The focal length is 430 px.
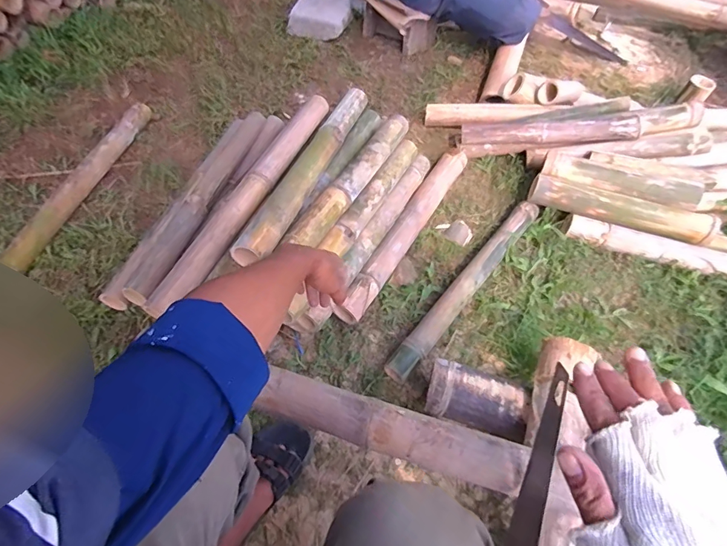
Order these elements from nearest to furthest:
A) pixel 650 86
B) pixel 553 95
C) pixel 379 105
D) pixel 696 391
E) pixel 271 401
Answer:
pixel 271 401
pixel 696 391
pixel 553 95
pixel 379 105
pixel 650 86

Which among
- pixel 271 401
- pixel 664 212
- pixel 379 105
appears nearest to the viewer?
pixel 271 401

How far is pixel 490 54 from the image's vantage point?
66.46 inches

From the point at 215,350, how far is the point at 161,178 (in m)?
1.002

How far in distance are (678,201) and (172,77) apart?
153.6cm

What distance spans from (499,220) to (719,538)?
97.5 centimetres

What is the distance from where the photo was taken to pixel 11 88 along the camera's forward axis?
1.282m

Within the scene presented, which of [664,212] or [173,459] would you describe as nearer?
[173,459]

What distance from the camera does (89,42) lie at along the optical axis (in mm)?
1485

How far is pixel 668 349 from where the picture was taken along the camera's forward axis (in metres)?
0.955

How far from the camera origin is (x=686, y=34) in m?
1.993

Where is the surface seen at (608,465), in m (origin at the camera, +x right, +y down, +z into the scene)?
(0.160, 0.126, 0.281)

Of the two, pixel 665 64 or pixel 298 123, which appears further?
pixel 665 64

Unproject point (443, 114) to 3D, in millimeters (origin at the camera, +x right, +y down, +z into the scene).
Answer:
(248, -495, 1338)

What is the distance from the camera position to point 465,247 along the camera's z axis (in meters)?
1.115

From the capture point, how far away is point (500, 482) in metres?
0.588

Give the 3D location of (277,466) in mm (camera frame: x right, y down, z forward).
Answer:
(-148, 332, 738)

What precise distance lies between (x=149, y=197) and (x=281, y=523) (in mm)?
838

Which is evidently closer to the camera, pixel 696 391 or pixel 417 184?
pixel 696 391

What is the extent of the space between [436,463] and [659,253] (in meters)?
0.861

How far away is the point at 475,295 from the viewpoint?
1007 millimetres

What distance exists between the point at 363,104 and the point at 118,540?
103.2cm

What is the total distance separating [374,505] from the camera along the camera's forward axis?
30.5 cm
